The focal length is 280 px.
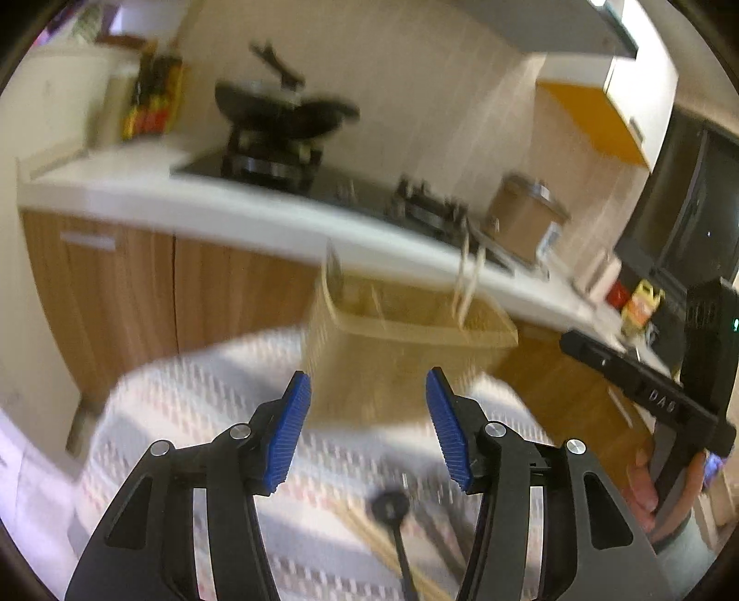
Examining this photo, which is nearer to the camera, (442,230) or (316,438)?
(316,438)

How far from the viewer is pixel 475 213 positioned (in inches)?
41.30

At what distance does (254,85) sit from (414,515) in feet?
2.146

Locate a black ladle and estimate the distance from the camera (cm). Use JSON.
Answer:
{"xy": [393, 513], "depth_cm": 20.0}

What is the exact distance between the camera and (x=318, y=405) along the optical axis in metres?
0.238

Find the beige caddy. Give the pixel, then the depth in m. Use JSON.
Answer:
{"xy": [407, 342], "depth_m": 0.200}

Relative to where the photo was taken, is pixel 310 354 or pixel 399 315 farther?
pixel 399 315

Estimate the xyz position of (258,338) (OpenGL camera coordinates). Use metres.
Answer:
(-0.132, -0.039, -0.320)

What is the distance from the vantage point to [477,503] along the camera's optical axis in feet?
0.784

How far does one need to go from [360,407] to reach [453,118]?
96.8 centimetres

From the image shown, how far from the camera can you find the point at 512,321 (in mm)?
589

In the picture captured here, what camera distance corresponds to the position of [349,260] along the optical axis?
39.5cm

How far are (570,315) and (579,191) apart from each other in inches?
35.07

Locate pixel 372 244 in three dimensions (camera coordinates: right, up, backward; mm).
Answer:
(4, 86, -389)

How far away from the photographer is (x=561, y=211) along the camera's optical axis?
0.687 m

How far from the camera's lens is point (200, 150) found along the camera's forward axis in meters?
0.490

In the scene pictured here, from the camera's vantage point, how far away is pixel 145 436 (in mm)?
173

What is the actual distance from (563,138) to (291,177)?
3.826ft

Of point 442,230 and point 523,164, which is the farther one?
point 523,164
